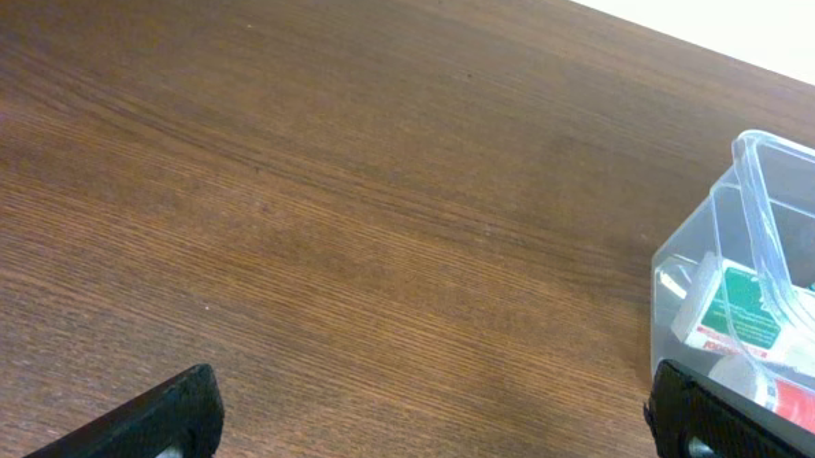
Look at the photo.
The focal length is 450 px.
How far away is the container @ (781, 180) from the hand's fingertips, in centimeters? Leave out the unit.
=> 25.1
